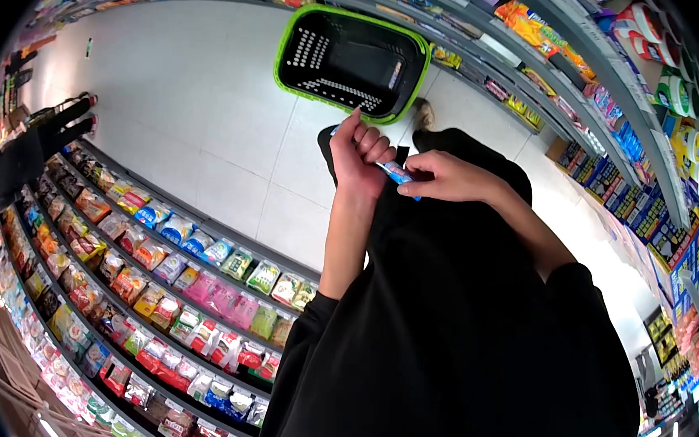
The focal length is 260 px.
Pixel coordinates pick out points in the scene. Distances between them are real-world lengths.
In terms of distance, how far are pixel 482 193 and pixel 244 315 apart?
1564mm

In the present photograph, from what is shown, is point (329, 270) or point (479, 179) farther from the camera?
point (329, 270)

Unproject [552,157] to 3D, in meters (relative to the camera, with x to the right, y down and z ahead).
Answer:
(1.166, -0.384, 1.112)

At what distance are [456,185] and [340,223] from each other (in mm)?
163

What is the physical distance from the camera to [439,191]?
321mm

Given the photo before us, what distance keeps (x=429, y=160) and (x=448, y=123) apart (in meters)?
1.01

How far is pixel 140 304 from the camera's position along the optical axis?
1102mm

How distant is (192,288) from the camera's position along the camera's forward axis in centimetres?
135.0

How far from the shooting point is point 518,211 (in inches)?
11.22

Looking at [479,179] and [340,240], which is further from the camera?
[340,240]

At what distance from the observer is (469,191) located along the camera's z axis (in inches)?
11.80

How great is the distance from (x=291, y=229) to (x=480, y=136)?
4.215 ft

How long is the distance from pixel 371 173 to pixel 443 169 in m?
0.10

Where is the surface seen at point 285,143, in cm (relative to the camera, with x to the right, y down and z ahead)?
(-37.4, -44.0, 142.8)

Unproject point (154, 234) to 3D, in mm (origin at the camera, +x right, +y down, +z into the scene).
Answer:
(-1442, 85, 1493)

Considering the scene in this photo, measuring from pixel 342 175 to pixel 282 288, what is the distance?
151.5cm

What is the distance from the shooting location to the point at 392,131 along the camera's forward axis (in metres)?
1.26

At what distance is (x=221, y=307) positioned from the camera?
1.41 metres

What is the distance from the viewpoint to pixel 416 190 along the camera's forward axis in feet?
1.13

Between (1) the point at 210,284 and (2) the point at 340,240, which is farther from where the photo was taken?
(1) the point at 210,284

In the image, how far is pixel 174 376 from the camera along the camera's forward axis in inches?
37.36
